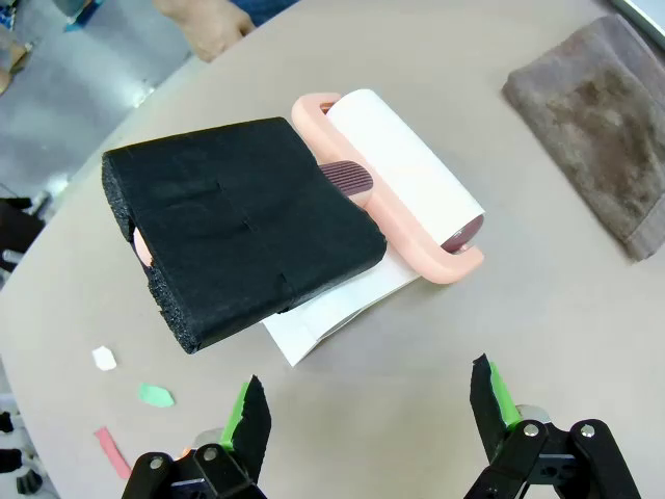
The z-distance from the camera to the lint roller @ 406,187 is 18.6 centimetres.
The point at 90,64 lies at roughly 119.0 centimetres from the camera.
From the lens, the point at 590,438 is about 7.3 centimetres away.
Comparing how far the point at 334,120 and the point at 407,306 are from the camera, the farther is the point at 407,306.
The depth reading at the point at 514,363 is 21.6 centimetres.
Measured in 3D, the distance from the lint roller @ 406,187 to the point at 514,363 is 13.3 centimetres.
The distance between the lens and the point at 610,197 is 20.6 centimetres.
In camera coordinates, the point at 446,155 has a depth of 24.5 centimetres.
